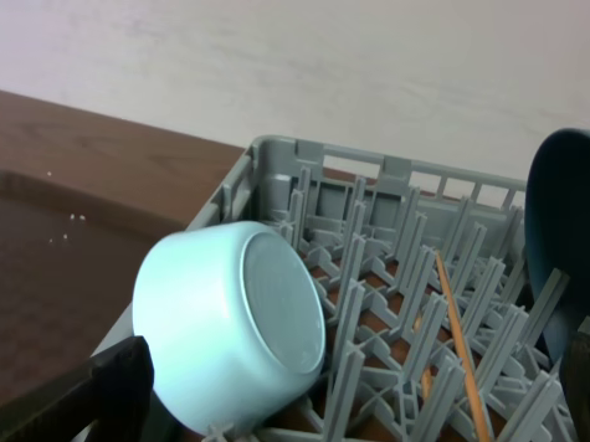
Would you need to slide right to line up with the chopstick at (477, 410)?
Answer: Yes
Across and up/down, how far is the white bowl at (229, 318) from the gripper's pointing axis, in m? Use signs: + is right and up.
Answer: (-0.058, -0.044)
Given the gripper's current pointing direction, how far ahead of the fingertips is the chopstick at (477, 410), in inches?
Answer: 4.8
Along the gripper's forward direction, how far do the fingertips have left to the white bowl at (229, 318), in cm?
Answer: 7.4
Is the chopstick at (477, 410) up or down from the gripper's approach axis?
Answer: down
